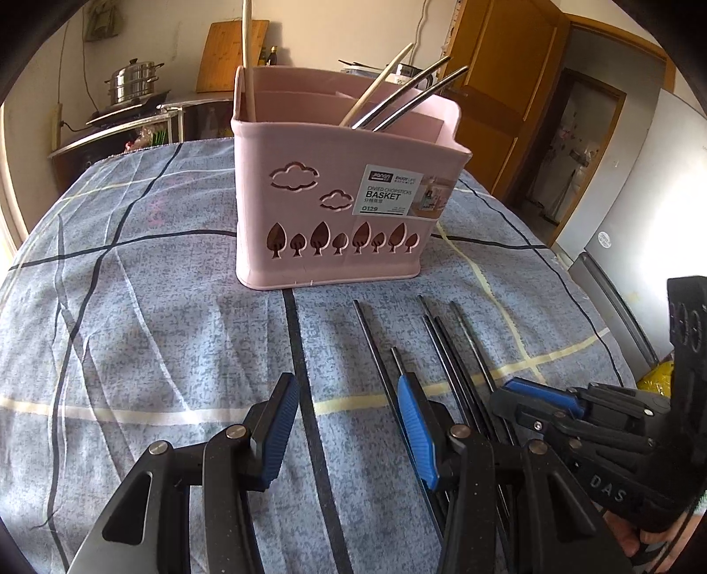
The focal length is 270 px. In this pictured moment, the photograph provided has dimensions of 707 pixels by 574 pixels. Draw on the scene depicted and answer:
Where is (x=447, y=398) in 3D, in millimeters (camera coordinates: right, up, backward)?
(58, -54, -150)

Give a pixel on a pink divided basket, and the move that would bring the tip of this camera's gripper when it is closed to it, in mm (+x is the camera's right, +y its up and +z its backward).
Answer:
(336, 208), offset (-8, 95, -23)

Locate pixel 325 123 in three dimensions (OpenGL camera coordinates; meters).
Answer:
(-0.015, 0.117, -0.142)

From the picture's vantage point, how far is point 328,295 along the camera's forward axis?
0.599 feet

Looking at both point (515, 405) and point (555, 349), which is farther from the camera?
point (555, 349)

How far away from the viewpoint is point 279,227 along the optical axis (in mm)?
152

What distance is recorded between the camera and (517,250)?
11.79 inches

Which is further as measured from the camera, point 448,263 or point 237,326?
point 448,263

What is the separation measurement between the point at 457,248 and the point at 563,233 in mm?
2818

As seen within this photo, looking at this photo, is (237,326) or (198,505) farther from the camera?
(237,326)

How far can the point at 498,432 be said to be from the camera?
137 millimetres

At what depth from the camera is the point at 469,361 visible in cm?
16.9

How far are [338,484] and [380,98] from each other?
0.859ft

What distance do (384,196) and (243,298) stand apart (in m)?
0.109

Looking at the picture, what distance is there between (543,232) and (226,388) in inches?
133.59

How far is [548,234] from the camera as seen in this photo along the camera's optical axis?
2.505 m

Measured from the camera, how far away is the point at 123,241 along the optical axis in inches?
6.87

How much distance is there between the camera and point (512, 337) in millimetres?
191
